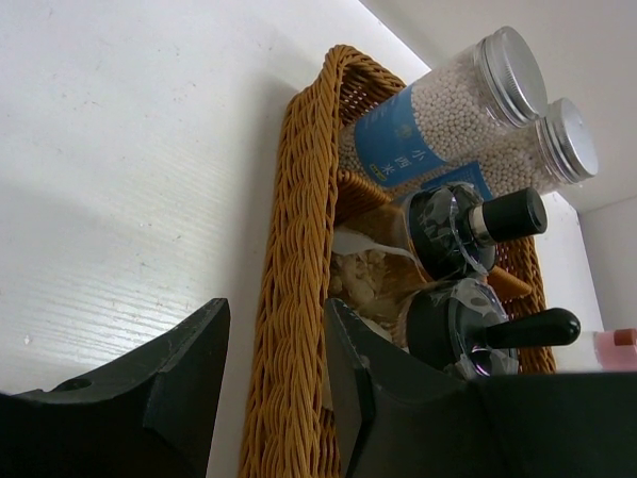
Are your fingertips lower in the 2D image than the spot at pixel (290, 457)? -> No.
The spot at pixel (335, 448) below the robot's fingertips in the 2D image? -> Yes.
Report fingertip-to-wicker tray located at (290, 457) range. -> About 3 inches.
